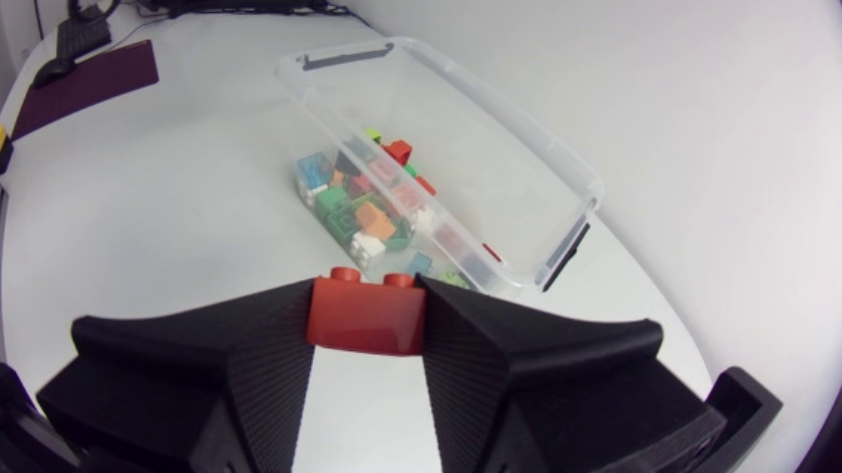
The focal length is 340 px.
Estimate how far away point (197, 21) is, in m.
0.726
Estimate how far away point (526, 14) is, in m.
0.506
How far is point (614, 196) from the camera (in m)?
0.487
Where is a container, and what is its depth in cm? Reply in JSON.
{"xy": [426, 131], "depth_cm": 39.7}
